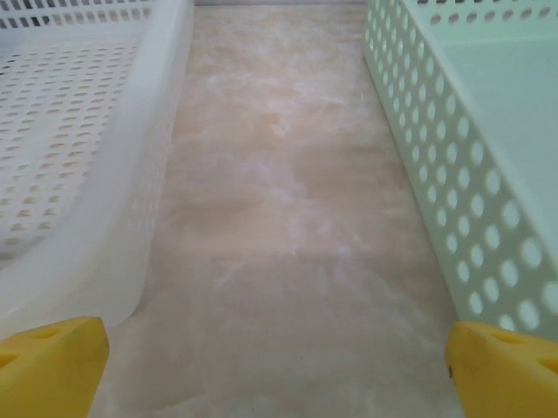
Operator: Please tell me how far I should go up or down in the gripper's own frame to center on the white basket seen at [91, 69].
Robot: The gripper should go 5.4 centimetres up.
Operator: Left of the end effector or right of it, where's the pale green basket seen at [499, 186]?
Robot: From what I can see, right.
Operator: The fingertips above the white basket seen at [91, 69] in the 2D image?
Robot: No.
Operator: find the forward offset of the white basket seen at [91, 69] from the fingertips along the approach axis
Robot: Something like 24.5 centimetres.
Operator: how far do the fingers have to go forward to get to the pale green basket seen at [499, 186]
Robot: Estimated 3.9 centimetres.
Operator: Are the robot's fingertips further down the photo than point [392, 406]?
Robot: No.
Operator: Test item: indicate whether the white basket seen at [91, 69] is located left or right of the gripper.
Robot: Left, no doubt.
